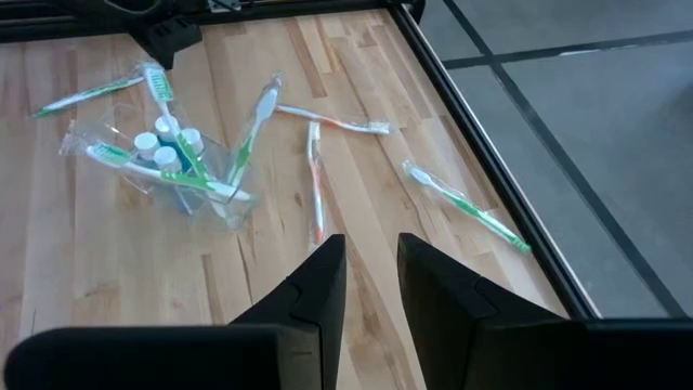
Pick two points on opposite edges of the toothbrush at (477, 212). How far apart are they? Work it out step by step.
Actual size ≈ 19.9 cm
Endpoints: (403, 163), (529, 247)
Size in the image = √((529 - 403)² + (247 - 163)²) = 151 px
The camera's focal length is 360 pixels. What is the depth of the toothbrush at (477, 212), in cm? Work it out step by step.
Distance from the camera = focal length × actual size / size in the image = 360 × 19.9 / 151 = 47.4 cm
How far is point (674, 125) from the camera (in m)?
1.921
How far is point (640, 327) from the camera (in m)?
0.037
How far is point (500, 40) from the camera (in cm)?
208.2
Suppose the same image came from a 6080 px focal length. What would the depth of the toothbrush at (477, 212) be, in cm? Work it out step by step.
Distance from the camera = focal length × actual size / size in the image = 6080 × 19.9 / 151 = 801.3 cm
